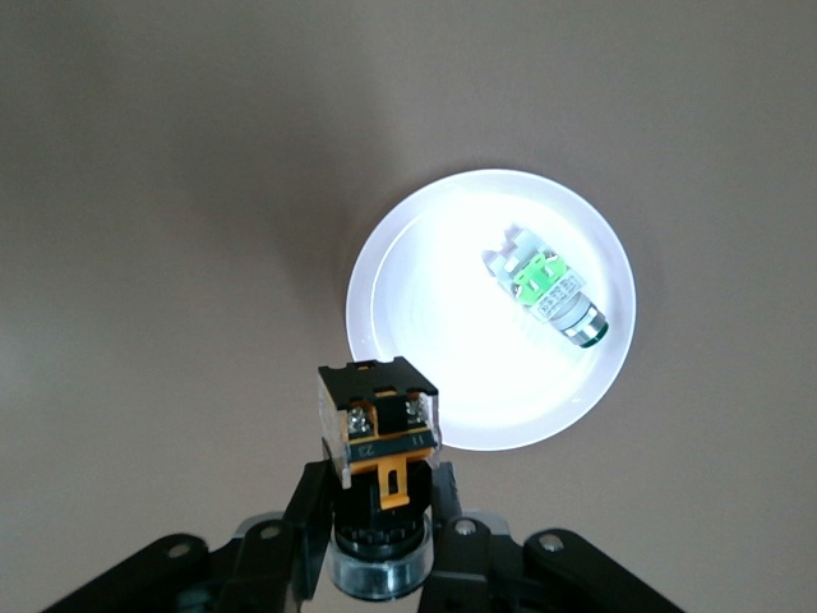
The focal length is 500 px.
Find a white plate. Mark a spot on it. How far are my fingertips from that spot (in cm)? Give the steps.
Where the fingertips would meet: pixel (378, 488), depth: about 16.4 cm
White plate: pixel (427, 303), depth: about 32.7 cm
Forward = object depth - fingertip depth = 32.7 - 16.4 = 16.3 cm
Right of the fingertips: about 2.1 cm
Down from the fingertips: about -6.3 cm
Total distance = sqrt(forward^2 + right^2 + down^2) = sqrt(16.3^2 + 2.1^2 + (-6.3)^2) = 17.6 cm
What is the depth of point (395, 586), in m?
0.140
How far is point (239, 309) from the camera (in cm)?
33.2
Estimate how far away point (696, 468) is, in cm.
35.4
